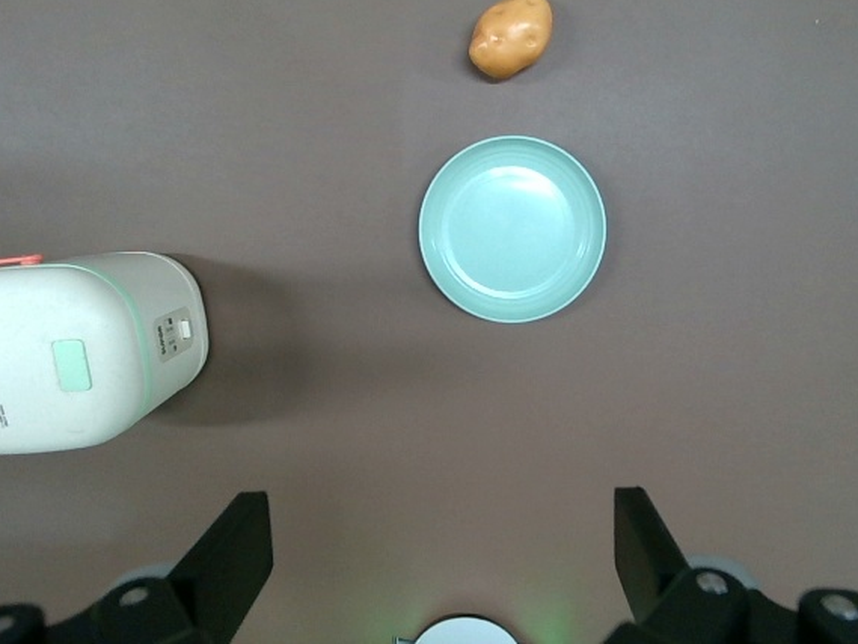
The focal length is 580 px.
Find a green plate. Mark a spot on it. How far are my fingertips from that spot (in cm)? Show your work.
Where the fingertips would meet: at (448, 482), depth ≈ 15.5 cm
Green plate: at (513, 213), depth ≈ 62.5 cm
Ahead = object depth − fingertip depth = 62.5 − 15.5 = 47.0 cm
Right of the fingertips ≈ 4.0 cm
Down from the fingertips ≈ -12.8 cm
Distance = √(ahead² + right² + down²) = √(47.0² + 4.0² + (-12.8)²) = 48.9 cm
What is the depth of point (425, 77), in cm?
61.3
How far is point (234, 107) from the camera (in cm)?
61.9
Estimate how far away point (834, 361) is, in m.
0.659
